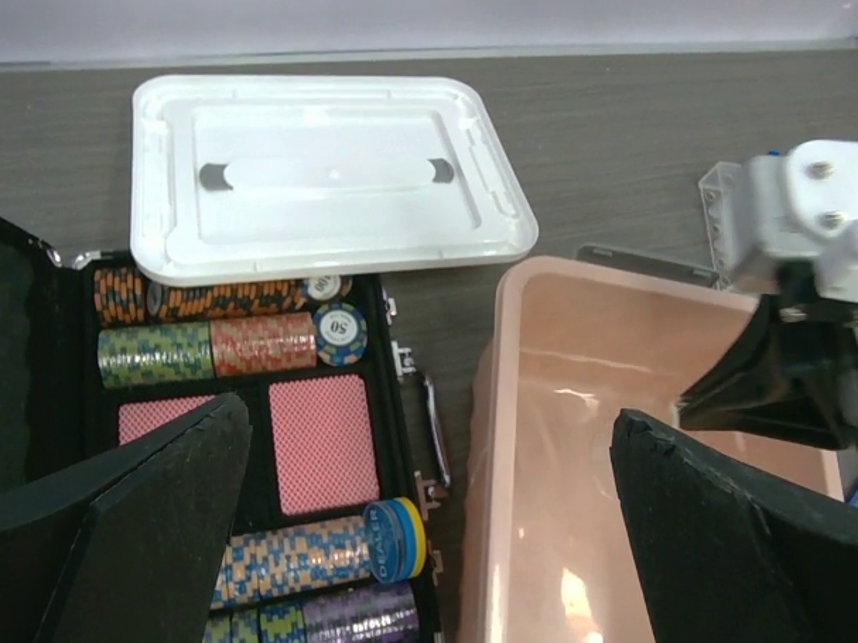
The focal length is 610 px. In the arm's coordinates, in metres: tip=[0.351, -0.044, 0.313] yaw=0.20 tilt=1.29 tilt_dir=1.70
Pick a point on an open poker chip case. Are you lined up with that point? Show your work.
Open poker chip case: pixel (308, 438)
Spot straight below the gripper: (342, 531)
Gap right in the image ≈ -0.025 m
Gap up in the image ≈ 0.062 m
Image right, in the arm's axes = (cos(yaw), sin(yaw)) = (cos(0.20), sin(0.20)) = (0.980, 0.199)
Image up, in the arm's axes = (-sin(yaw), cos(yaw)) = (-0.199, 0.980)
Move = gap right × image right + gap up × image up = -0.025 × (0.980, 0.199) + 0.062 × (-0.199, 0.980) = (-0.037, 0.056) m
New position = tip + move = (0.351, -0.044) + (-0.037, 0.056) = (0.314, 0.012) m
Distance to move = √((-0.037)² + 0.056²) = 0.067 m
Lined up (within 0.02 m)? 0.067 ≥ 0.02, so no
